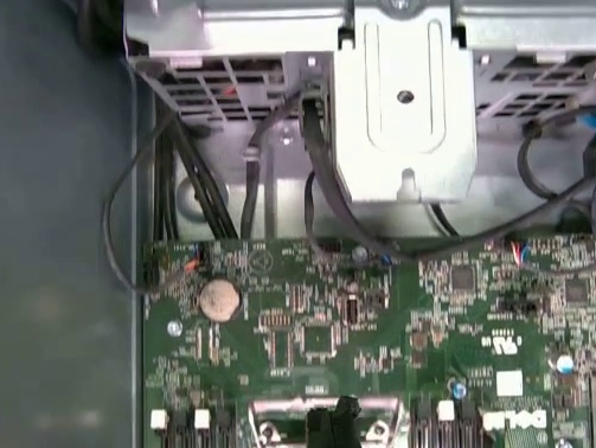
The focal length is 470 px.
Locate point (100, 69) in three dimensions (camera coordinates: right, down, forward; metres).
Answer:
(-0.085, -0.066, 0.203)

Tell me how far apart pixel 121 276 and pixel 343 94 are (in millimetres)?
123

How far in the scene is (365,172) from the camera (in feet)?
0.529

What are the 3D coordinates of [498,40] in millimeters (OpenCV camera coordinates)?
(71, -65, 165)

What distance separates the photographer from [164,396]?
0.238 meters

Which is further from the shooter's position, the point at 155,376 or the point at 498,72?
the point at 155,376

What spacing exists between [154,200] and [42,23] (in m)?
0.114

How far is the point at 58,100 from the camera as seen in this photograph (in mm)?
170

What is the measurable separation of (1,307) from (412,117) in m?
0.142

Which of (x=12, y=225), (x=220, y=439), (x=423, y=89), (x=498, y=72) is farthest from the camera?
(x=220, y=439)

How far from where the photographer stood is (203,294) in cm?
23.6

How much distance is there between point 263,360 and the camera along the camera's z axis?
23.8 centimetres

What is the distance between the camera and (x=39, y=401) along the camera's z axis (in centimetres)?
15.2

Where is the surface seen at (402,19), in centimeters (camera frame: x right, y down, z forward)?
(3.6, -7.1, 16.4)

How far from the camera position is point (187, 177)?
26.1 centimetres

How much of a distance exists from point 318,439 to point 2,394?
9.2cm

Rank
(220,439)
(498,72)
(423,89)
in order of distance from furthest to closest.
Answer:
(220,439) > (498,72) > (423,89)

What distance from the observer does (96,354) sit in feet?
0.633

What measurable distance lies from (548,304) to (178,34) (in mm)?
213

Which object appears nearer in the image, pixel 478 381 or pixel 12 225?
pixel 12 225

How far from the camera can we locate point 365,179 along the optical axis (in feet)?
0.528

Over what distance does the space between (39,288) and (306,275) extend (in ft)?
0.409

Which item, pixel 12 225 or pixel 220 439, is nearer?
pixel 12 225
